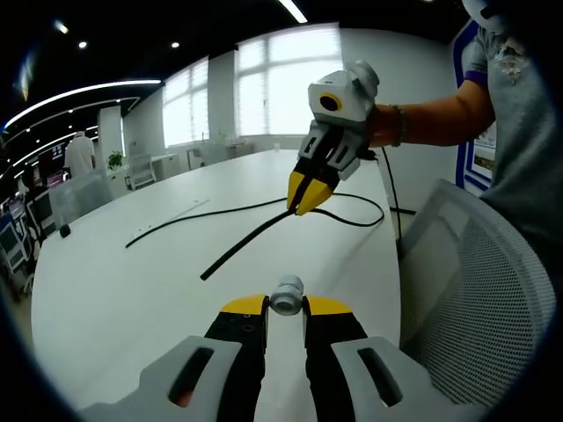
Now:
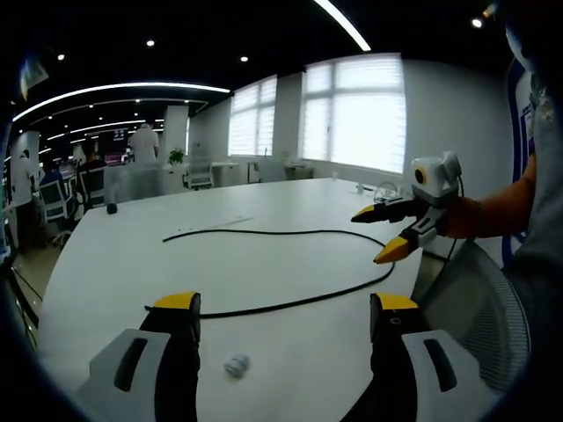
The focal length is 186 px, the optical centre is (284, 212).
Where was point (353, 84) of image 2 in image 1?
[288, 56]
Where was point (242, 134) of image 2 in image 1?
[177, 123]
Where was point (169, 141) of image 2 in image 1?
[105, 146]
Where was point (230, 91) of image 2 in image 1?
[161, 81]
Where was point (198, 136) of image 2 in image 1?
[133, 135]
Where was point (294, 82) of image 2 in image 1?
[225, 61]
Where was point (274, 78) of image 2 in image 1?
[205, 60]
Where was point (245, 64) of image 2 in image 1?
[176, 50]
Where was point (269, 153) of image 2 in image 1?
[206, 137]
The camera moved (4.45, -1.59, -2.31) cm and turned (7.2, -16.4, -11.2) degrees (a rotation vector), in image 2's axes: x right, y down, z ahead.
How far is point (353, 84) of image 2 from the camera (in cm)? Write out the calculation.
Same point in image 1: (288, 56)
Lens distortion: too large to triangulate
Depth ~ 224.0 cm
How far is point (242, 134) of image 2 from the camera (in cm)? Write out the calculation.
Same point in image 1: (177, 123)
Lens distortion: too large to triangulate
Depth ~ 434.7 cm
